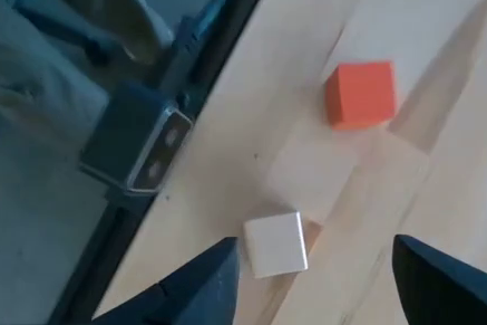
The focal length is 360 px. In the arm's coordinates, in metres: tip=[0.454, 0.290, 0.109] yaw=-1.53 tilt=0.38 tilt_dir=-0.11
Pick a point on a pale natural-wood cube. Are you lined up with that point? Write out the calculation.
Pale natural-wood cube: pixel (272, 232)
Spot straight below the gripper: (296, 227)
Offset right in the image ≈ -0.013 m
Offset up in the image ≈ -0.003 m
Image right, in the arm's axes = (cos(yaw), sin(yaw)) = (cos(-1.53), sin(-1.53)) = (0.041, -0.999)
Image up, in the arm's axes = (-sin(yaw), cos(yaw)) = (0.999, 0.041)
Move = offset right × image right + offset up × image up = -0.013 × (0.041, -0.999) + (-0.003) × (0.999, 0.041) = (-0.004, 0.013) m
New position = tip + move = (0.454, 0.290) + (-0.004, 0.013) = (0.450, 0.303) m
Length of the move = √((-0.004)² + 0.013²) = 0.014 m
Lined up (within 0.02 m)? 0.014 < 0.02, so yes
